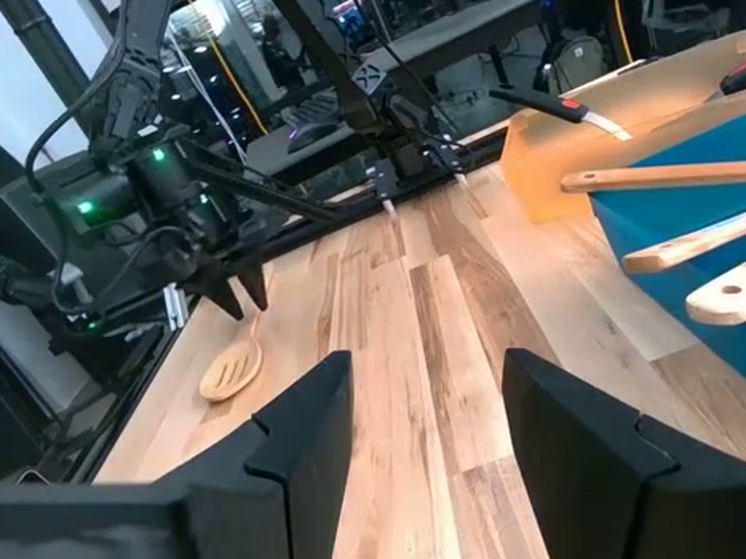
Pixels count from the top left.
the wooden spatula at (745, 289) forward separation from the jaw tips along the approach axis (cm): 10
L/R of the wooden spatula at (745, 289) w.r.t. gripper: right
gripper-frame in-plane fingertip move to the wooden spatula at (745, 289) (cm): right 13, down 2
